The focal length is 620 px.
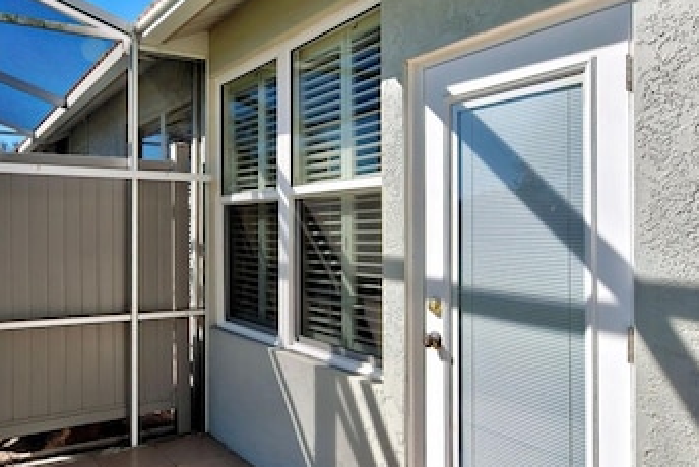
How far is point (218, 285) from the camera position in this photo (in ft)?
15.5

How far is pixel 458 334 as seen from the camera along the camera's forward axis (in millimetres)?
2809

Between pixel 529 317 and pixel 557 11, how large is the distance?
3.74ft

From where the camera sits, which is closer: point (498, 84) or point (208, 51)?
point (498, 84)

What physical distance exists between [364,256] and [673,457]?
168 centimetres

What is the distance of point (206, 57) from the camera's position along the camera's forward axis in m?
4.72

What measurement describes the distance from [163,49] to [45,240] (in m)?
1.71

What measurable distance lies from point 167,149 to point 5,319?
1795mm

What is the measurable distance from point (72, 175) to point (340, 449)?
101 inches

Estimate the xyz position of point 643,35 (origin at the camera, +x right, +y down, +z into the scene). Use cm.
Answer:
(90, -63, 202)

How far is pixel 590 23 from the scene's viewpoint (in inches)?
87.1

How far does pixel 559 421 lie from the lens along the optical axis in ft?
8.02

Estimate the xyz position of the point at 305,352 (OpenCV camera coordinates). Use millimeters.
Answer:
(-281, 697, 3774)

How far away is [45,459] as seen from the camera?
423 cm

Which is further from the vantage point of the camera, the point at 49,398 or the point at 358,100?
the point at 49,398

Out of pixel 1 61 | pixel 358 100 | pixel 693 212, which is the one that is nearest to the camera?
pixel 693 212

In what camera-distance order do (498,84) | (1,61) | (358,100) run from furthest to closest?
(1,61)
(358,100)
(498,84)

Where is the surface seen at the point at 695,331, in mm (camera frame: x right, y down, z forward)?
(963, 265, 1963)

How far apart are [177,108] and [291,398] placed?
98.8 inches

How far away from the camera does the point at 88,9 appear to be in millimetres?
4257

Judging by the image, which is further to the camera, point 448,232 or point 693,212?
point 448,232

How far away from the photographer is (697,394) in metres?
1.98

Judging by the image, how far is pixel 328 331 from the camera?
370 cm
